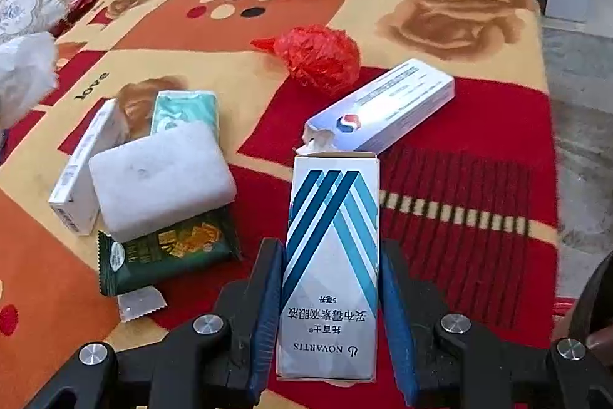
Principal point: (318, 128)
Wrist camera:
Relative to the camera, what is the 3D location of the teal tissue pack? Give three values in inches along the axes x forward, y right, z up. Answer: [11.9, -4.4, 1.4]
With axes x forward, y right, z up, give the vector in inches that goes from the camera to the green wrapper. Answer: [8.7, -3.7, -2.4]
